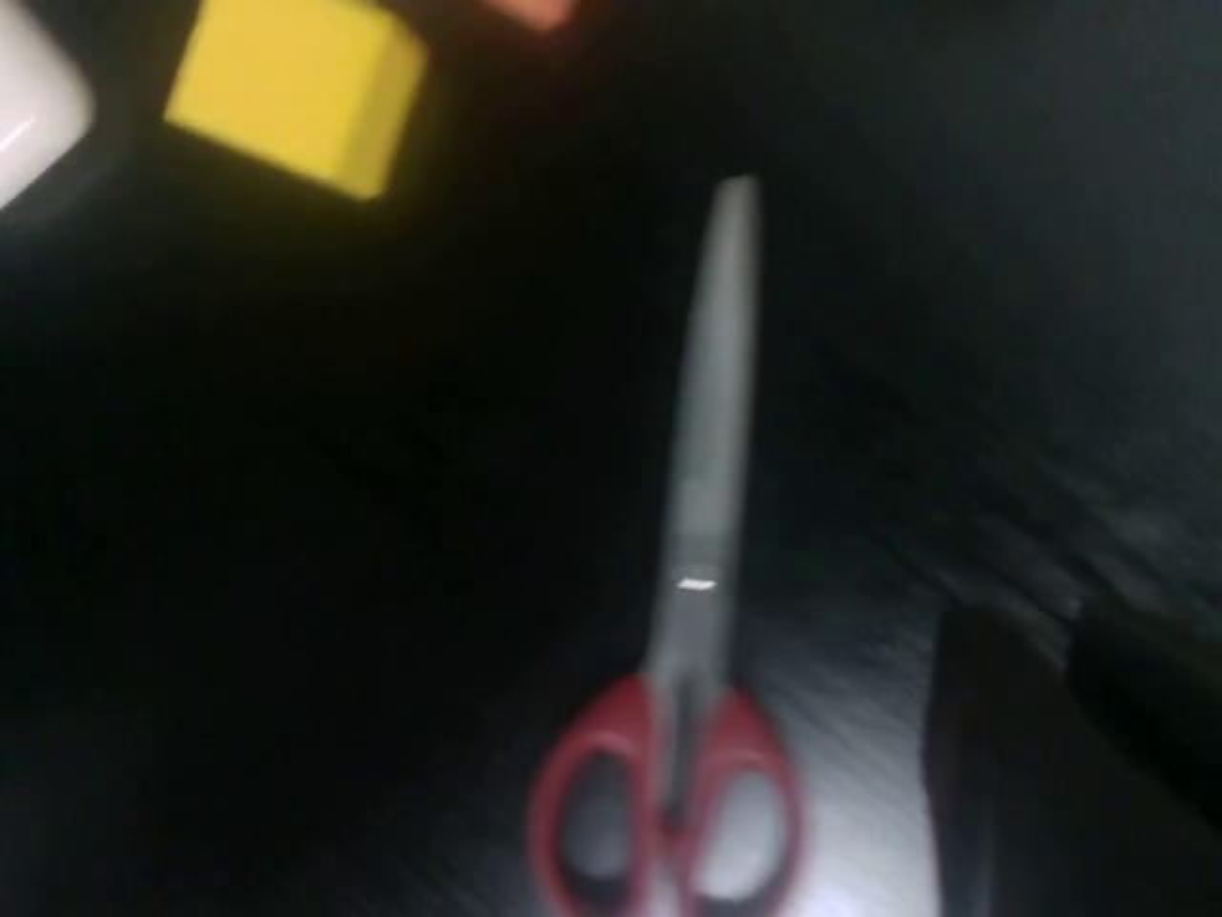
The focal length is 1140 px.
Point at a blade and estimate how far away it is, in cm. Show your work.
Position in the image: (694, 610)
Endpoints: (685, 679), (743, 178)
Apparent size = √((743 - 685)² + (679 - 178)²) = 504 px
Real size ≈ 11.2 cm
Depth = focal length × real size / apparent size = 1140 × 11.2 / 504 = 25.3 cm
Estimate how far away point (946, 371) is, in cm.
25.3
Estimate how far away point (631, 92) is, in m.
0.247
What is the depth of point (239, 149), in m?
0.247
